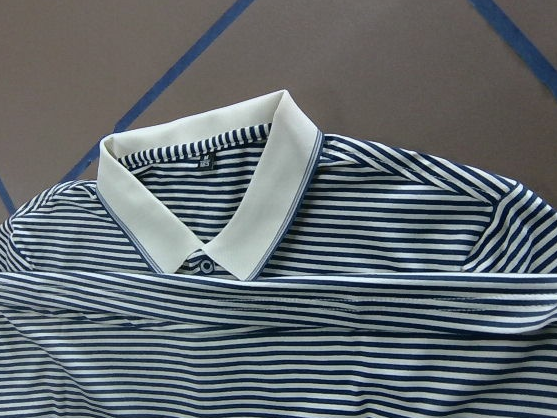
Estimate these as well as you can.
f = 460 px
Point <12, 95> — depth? ~16.7 inches
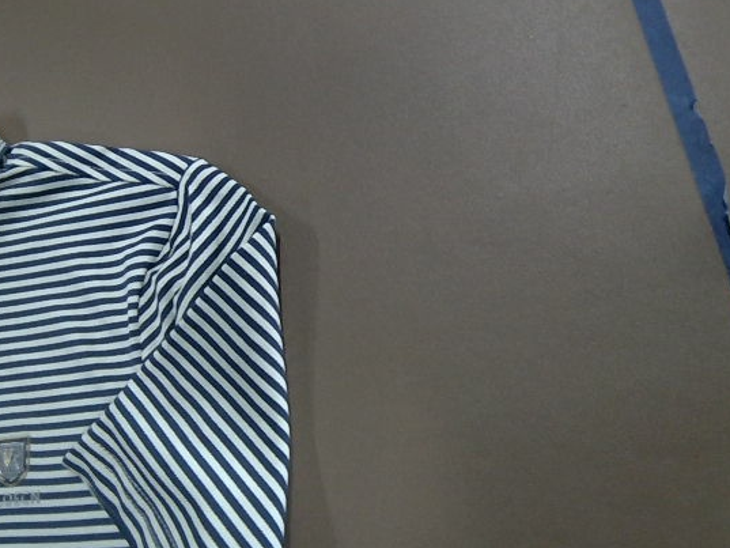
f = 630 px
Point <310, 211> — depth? ~11.0 inches
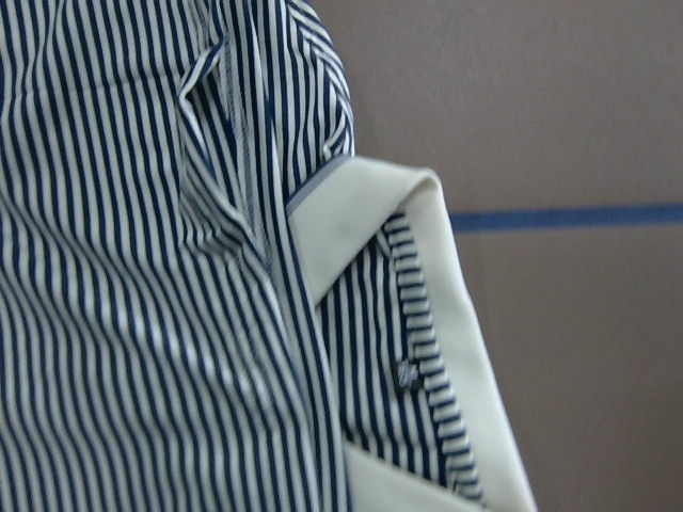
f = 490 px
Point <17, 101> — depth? ~9.5 inches
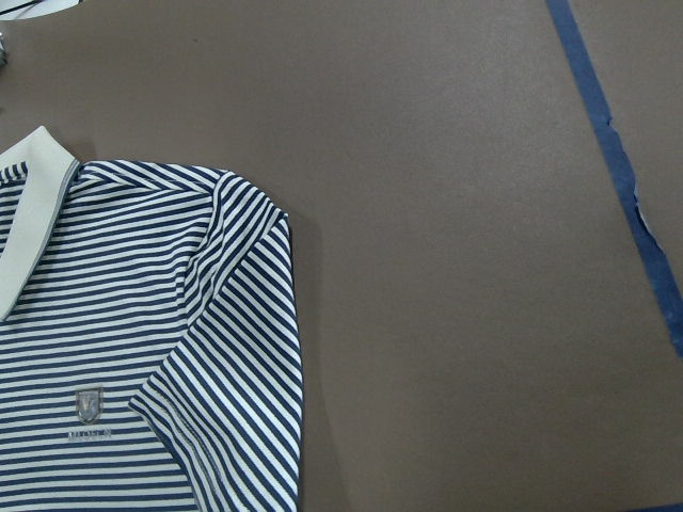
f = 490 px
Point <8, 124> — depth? ~14.8 inches
